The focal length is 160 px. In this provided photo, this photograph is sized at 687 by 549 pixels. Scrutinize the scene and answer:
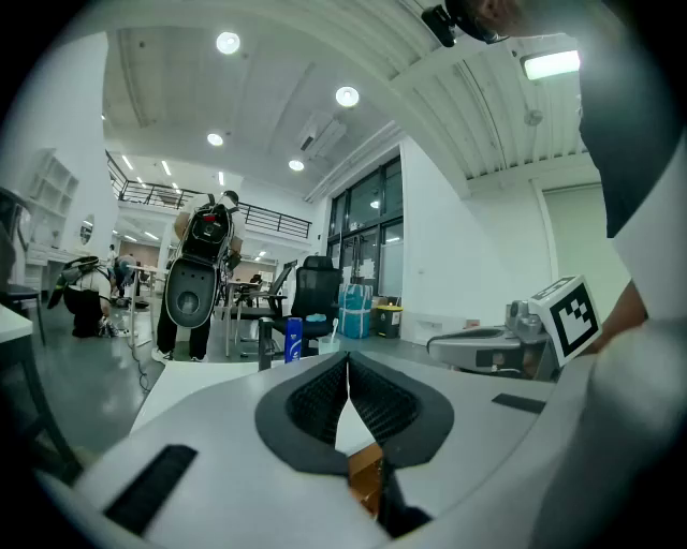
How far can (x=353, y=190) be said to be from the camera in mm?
5065

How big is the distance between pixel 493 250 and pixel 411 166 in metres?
2.422

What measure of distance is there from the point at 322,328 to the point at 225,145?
6.152m

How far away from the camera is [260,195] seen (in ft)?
16.635

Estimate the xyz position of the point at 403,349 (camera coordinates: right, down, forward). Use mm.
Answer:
(840, 1084, 2124)

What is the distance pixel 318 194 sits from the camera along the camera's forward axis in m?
5.730

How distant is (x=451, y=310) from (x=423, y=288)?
1.912 feet

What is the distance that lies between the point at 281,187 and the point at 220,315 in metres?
4.895

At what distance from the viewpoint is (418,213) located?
9.268 ft

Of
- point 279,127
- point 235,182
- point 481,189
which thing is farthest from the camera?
point 235,182

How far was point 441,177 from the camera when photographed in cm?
247.1

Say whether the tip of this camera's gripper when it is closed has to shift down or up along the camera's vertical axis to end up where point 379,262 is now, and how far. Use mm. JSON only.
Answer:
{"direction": "up", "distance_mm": 321}

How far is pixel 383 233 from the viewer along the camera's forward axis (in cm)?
388.3

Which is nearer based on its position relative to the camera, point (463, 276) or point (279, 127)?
point (463, 276)

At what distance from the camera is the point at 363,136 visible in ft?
12.398

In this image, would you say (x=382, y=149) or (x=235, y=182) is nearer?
(x=382, y=149)

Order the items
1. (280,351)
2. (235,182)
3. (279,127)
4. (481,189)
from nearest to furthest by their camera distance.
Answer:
(280,351) < (481,189) < (279,127) < (235,182)

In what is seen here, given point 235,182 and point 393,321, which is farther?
point 235,182

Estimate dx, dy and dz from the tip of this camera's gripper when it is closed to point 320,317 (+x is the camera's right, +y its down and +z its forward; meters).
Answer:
(-0.230, 0.365, 1.369)

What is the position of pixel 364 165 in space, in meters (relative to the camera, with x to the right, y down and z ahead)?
(0.578, -3.096, 4.141)

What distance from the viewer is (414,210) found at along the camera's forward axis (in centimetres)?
288.5

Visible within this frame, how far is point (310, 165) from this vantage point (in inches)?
192.57

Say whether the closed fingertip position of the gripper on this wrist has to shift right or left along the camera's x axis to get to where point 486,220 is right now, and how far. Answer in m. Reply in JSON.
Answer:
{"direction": "right", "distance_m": 2.087}

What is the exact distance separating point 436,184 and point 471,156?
3.303 feet

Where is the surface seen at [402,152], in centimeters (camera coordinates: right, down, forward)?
(138.2, -289.5, 324.6)

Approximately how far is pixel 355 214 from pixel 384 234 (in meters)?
1.387

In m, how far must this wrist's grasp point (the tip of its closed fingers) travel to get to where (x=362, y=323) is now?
2.512
